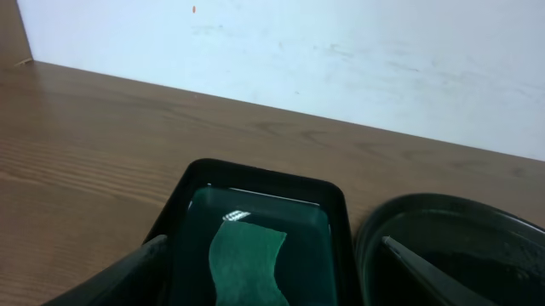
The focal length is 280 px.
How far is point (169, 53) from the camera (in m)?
0.555
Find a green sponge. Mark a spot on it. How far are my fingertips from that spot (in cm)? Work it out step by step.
Where the fingertips would meet: pixel (272, 251), depth ≈ 9.5 cm
Green sponge: pixel (247, 243), depth ≈ 25.9 cm
Forward = object depth - fingertip depth = 25.9 - 9.5 = 16.4 cm
Right of the fingertips ≈ -2.5 cm
Down from the fingertips ≈ 5.1 cm
Total distance = √(forward² + right² + down²) = √(16.4² + (-2.5)² + 5.1²) = 17.4 cm
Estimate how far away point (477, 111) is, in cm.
57.6
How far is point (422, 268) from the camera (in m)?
0.070
